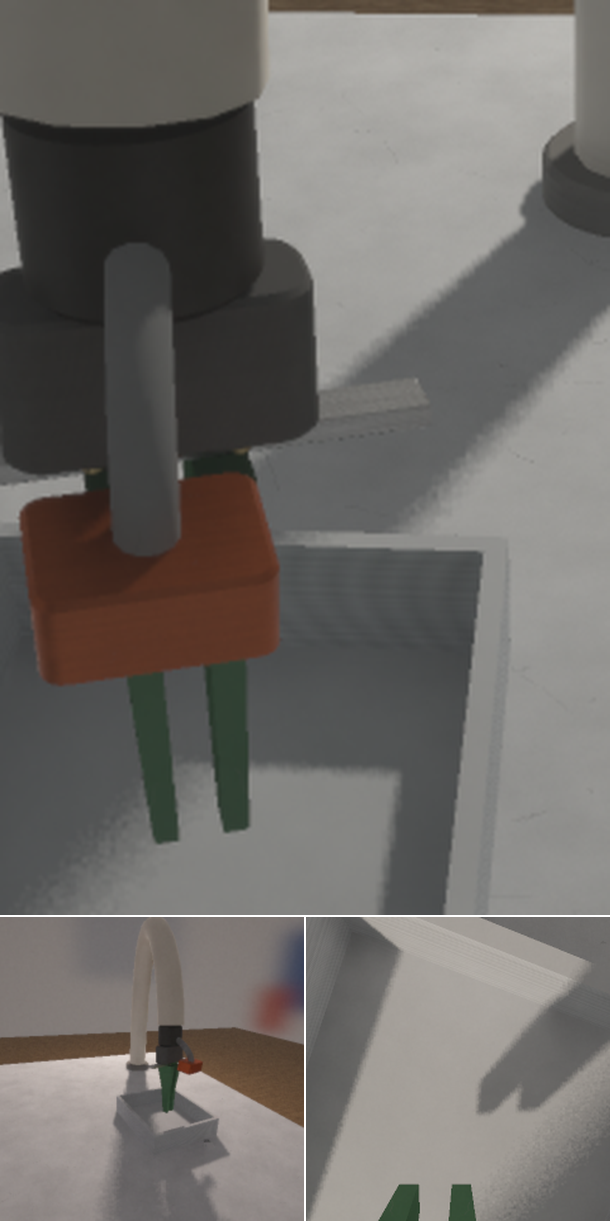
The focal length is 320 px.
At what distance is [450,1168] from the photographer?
14.6cm

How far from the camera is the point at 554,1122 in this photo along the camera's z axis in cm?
14.7

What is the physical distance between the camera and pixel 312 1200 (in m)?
0.144

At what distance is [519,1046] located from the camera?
0.146 meters

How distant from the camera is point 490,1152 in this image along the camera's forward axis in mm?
147

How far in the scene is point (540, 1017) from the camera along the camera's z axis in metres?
0.146

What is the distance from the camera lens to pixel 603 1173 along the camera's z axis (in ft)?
0.487
